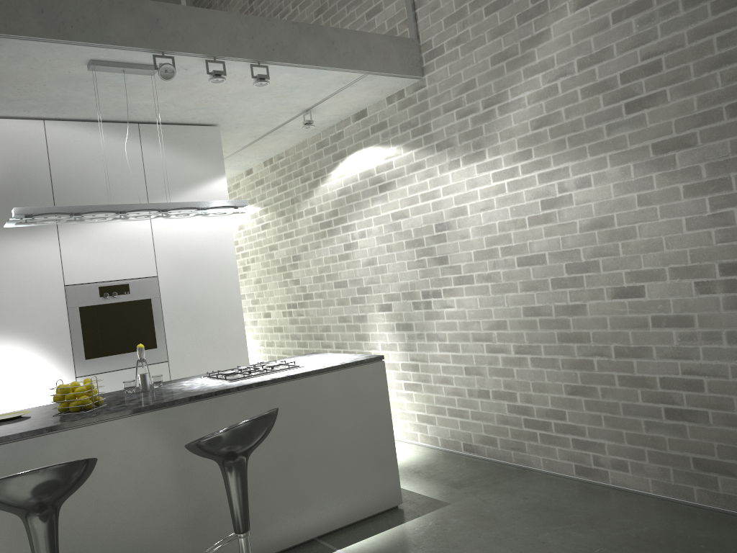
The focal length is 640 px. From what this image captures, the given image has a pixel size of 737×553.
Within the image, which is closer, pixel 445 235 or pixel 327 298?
pixel 445 235

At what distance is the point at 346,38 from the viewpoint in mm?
4628

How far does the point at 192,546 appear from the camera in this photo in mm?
3323

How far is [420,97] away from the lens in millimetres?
5073

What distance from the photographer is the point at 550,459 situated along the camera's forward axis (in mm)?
4356

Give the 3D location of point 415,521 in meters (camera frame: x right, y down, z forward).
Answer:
(0.28, 1.47, 3.82)

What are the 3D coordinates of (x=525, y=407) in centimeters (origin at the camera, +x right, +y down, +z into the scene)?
(110, 93, 450)

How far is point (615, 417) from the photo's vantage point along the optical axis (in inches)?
154

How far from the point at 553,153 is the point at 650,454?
1921 mm

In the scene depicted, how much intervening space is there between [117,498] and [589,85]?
3.46 metres

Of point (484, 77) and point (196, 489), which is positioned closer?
point (196, 489)

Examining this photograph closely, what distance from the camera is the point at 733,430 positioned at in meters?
3.34

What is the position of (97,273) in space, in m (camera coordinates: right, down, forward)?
(-2.10, -0.02, 4.95)

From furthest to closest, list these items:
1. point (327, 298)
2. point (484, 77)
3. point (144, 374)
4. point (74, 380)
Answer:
point (327, 298), point (74, 380), point (484, 77), point (144, 374)

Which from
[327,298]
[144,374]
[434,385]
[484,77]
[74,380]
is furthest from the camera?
[327,298]

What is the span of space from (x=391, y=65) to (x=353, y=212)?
1569 millimetres

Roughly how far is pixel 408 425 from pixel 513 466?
1.24 m

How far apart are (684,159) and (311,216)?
3966 millimetres

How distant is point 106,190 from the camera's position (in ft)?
16.5

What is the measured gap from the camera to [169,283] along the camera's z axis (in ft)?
17.3

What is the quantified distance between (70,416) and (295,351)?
13.4 ft

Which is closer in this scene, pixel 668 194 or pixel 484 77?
pixel 668 194

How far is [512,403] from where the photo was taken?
4.59 metres
